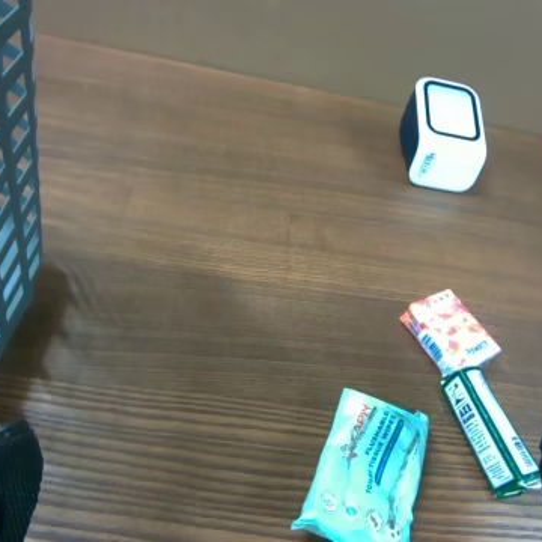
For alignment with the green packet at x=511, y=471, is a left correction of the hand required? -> No
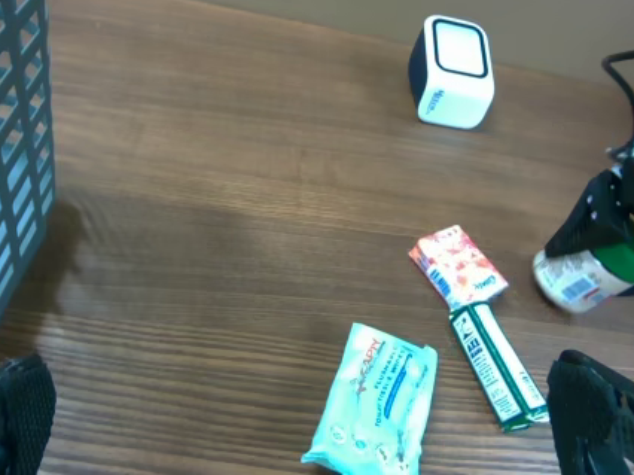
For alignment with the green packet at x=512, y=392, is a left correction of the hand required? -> No
